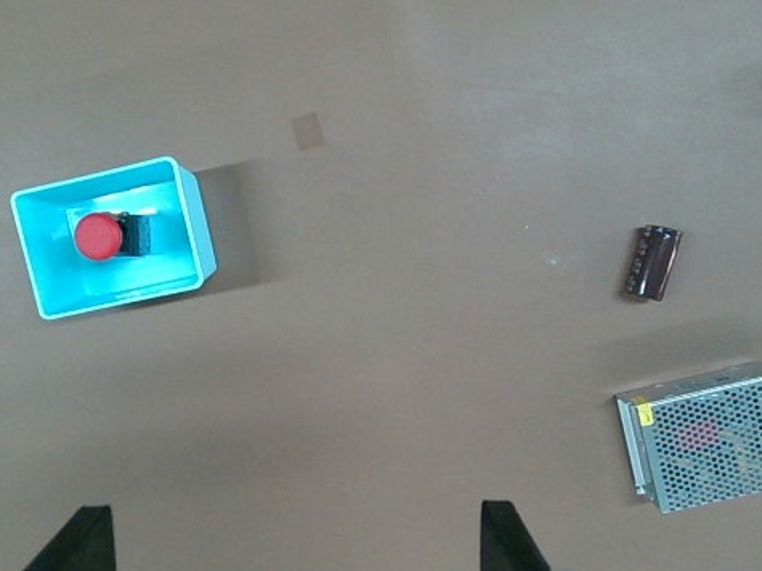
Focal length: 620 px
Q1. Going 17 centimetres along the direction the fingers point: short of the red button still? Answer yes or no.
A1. yes

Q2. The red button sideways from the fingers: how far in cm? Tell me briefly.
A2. Roughly 18.4 centimetres to the left.

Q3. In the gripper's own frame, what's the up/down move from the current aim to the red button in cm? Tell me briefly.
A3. Around 7.4 centimetres up, I think.

